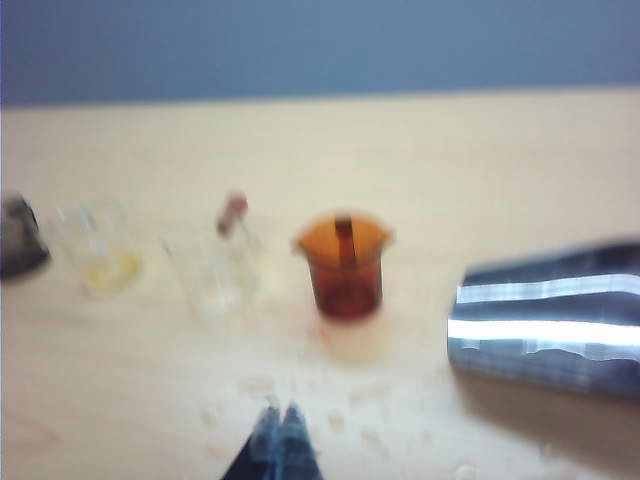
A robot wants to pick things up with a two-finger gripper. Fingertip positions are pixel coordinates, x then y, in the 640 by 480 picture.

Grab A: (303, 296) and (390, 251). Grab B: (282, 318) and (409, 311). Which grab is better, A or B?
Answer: A

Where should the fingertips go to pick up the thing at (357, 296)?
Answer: [[285, 277], [405, 264]]

